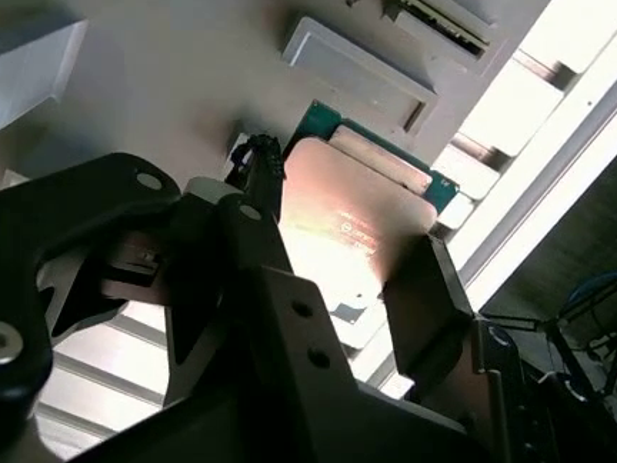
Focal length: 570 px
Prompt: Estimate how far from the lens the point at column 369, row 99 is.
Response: Close to 21.2 centimeters.

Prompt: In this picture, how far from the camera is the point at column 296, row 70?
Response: Maybe 21.4 centimeters.

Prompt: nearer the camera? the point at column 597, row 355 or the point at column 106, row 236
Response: I'd say the point at column 106, row 236.

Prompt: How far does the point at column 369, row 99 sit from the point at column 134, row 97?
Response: I get 9.0 centimeters.

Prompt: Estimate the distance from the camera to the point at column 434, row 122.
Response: 22.3 centimeters from the camera.

